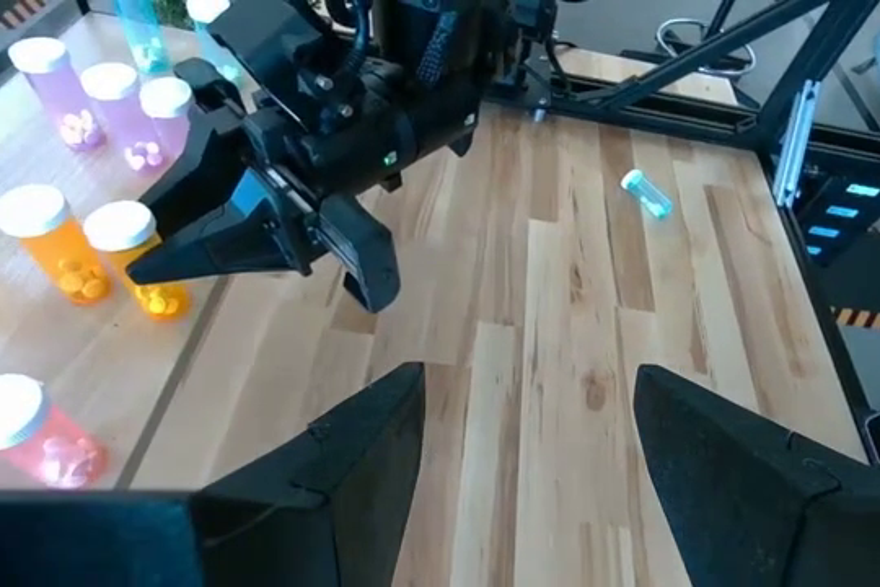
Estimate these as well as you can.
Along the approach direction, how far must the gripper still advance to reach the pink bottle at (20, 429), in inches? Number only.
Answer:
2
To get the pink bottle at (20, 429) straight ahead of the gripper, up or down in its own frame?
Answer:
down
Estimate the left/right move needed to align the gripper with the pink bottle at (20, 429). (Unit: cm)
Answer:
left 17
